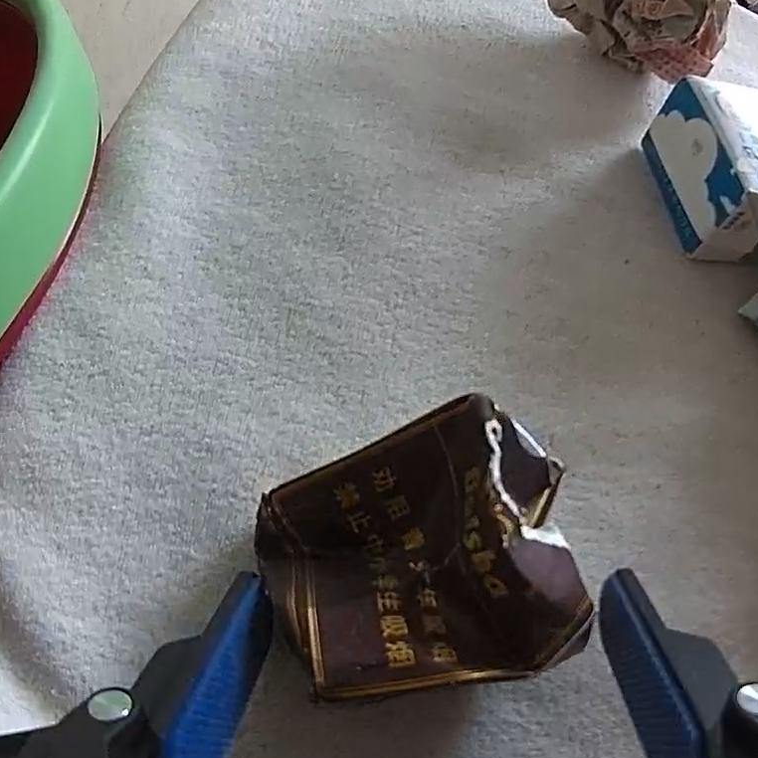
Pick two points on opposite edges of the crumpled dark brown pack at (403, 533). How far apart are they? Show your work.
Physical size ≈ 4.6 cm
Opposite edges: (382, 437), (437, 686)
Size in the image = √((437 - 382)² + (686 - 437)²) = 255 px
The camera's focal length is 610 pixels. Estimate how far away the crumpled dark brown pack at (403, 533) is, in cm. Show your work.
Distance = focal length × physical size / size in the image = 610 × 4.6 / 255 = 11.0 cm
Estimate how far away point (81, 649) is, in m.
0.109
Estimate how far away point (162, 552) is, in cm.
12.2
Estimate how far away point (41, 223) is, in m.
0.122
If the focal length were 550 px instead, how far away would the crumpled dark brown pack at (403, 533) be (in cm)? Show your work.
Distance = focal length × physical size / size in the image = 550 × 4.6 / 255 = 9.9 cm
